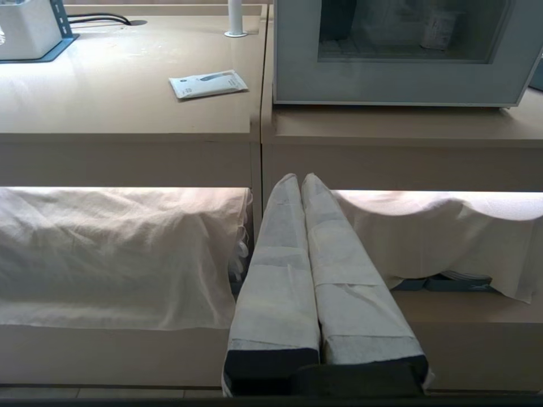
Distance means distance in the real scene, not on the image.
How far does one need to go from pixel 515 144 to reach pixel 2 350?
1.221 metres

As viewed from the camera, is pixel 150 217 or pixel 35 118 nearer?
pixel 35 118

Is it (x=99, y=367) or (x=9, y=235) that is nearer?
(x=9, y=235)

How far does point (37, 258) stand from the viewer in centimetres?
84.9

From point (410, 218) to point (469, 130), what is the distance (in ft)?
0.910

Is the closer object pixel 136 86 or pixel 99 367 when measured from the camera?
pixel 136 86

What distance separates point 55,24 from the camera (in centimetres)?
81.6

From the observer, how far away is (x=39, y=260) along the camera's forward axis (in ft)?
2.787

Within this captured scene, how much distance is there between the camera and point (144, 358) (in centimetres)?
95.2

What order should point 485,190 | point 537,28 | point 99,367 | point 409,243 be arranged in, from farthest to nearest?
point 99,367
point 409,243
point 485,190
point 537,28

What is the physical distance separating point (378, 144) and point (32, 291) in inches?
33.69

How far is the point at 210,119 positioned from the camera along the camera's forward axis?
0.554 meters

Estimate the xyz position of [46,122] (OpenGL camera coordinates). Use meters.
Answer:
(-0.337, 0.121, -0.547)

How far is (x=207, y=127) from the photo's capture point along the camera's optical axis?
0.535 meters

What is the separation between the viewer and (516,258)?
79.3 centimetres

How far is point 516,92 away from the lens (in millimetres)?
550

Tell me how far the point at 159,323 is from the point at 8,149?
0.491 m

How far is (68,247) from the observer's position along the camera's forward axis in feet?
2.732

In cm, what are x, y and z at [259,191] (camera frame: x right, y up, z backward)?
(-1.9, 2.0, -60.2)

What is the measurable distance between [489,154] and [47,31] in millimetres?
879

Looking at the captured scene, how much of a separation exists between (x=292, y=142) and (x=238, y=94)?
0.159 meters

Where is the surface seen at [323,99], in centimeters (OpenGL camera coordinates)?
(7.9, 15.7, -56.2)

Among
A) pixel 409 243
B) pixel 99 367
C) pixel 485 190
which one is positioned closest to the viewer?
pixel 485 190
